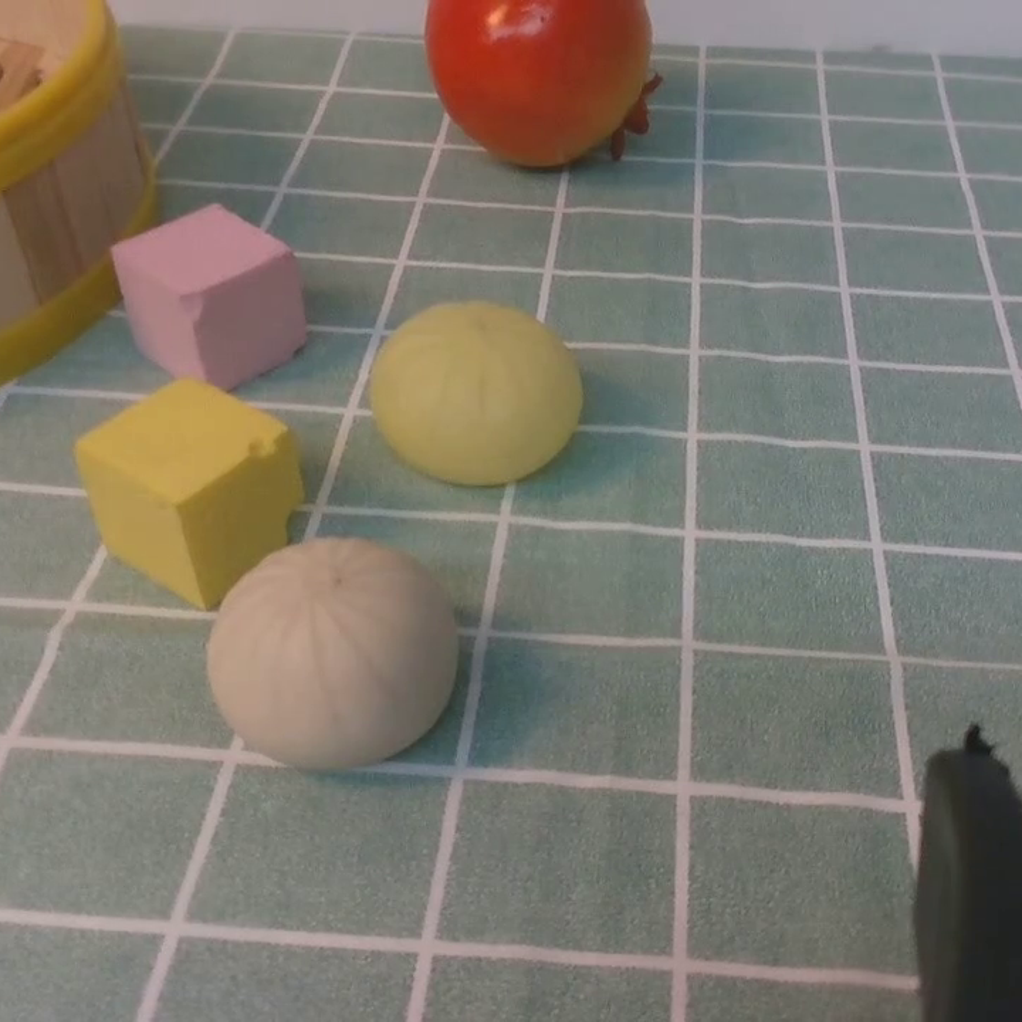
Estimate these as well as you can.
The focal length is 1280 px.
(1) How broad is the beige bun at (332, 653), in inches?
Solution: roughly 2.0 inches
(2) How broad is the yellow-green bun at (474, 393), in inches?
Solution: roughly 2.2 inches
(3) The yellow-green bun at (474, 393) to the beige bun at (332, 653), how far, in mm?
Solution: It's about 93 millimetres.
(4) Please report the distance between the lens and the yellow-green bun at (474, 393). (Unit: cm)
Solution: 32.5 centimetres.
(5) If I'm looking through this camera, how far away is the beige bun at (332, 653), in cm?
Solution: Depth: 25.7 centimetres.
